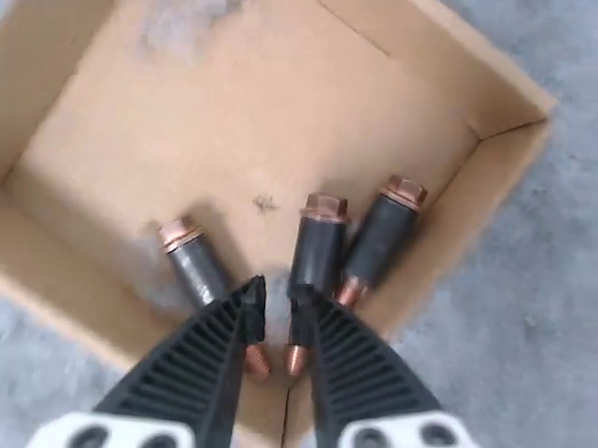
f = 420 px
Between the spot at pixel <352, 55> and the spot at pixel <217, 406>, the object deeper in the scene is the spot at pixel <352, 55>.
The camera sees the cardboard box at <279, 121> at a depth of 18.1 cm.
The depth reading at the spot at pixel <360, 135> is 18.1 cm.
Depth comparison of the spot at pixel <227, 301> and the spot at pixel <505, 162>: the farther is the spot at pixel <505, 162>.
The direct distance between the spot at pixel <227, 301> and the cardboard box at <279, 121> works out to 9.3 cm.
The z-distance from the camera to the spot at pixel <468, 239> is 14.5 cm.
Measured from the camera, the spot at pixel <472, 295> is 18.7 cm away.
